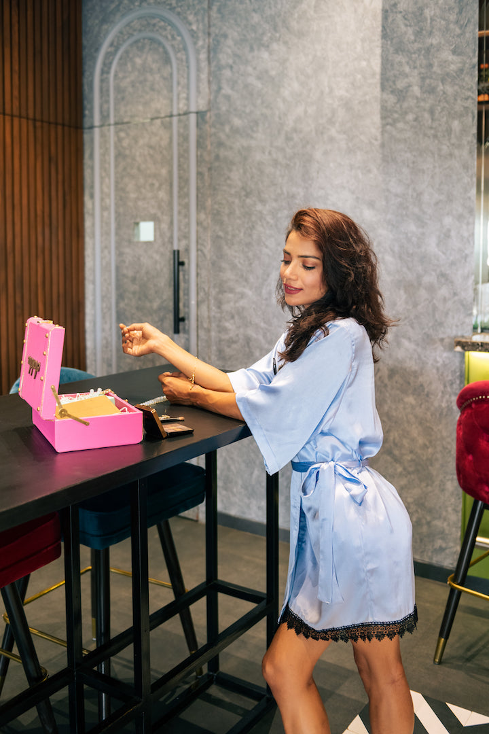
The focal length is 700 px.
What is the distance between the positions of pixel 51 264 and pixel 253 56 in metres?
1.65

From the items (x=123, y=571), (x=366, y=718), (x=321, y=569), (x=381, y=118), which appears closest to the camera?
(x=321, y=569)

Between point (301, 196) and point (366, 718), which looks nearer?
point (366, 718)

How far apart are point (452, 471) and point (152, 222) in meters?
2.15

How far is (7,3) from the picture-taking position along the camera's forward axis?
3.72 metres

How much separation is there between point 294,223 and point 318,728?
4.15 feet

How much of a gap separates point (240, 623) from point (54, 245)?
8.85 feet

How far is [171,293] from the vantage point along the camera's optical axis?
13.2ft

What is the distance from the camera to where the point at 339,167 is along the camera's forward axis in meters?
3.41

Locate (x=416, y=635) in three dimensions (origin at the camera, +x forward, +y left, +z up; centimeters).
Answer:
(286, -70, -110)

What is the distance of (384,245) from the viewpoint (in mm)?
3311

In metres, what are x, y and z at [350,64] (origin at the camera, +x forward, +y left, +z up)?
(3.31, -0.50, 1.43)

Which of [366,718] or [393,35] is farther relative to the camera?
[393,35]

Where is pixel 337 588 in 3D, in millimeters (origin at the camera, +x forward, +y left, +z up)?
(1703, -227, -538)

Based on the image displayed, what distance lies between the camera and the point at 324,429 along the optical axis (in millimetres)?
1774

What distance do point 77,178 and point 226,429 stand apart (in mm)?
2945

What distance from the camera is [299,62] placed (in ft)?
11.3

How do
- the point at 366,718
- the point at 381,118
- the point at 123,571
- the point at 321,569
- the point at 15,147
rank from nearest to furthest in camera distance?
the point at 321,569 < the point at 366,718 < the point at 123,571 < the point at 381,118 < the point at 15,147

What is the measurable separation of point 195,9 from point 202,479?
2702 millimetres

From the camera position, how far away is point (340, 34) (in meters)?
3.32

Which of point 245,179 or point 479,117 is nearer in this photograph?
point 479,117

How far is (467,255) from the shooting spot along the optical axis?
3123 mm

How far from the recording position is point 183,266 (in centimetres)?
397
